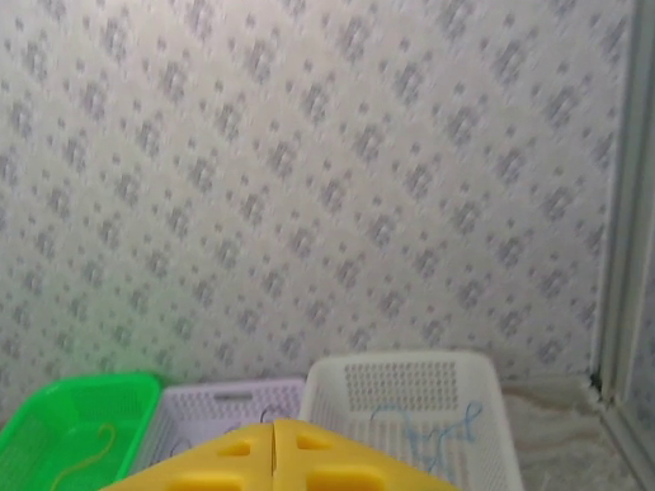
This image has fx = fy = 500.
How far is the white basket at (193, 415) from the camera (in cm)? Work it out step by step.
Actual span ≈ 25.6 cm
Edge pixels: (147, 431), (300, 378)
Apparent span = sqrt((300 - 147)^2 + (431 - 378)^2) = 162 px
Depth = focal length * actual span / apparent span = 500 * 25.6 / 162 = 79.0 cm
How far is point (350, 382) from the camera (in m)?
0.779
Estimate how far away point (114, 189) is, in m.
0.726
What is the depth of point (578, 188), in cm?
64.3
